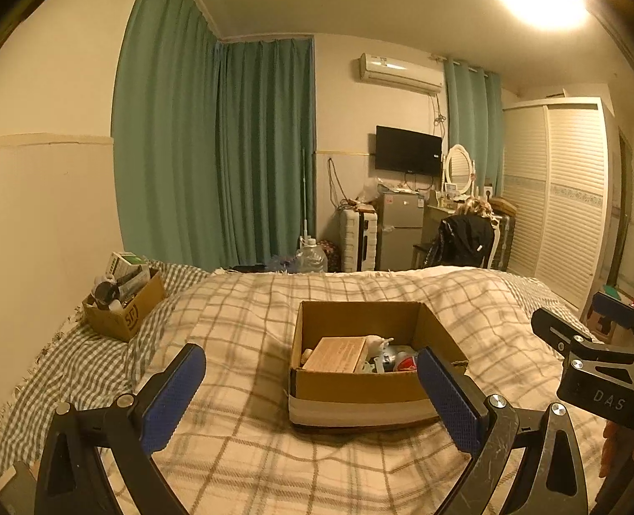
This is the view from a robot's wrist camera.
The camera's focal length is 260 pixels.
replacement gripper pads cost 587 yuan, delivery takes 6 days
**Distance between the spot at (x=377, y=342) and the smaller full cardboard box at (x=125, y=305) please**
55.1 cm.

**What is the depth separation between the spot at (x=402, y=434) and the spot at (x=154, y=337), the farther of the two?**
13.3 cm.

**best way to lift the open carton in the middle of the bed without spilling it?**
keep it level, support the base

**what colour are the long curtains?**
teal green

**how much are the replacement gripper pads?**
587 yuan

**I want to know how far the spot at (x=377, y=342) is from the camera.**
39.4 cm.

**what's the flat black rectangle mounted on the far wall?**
a TV

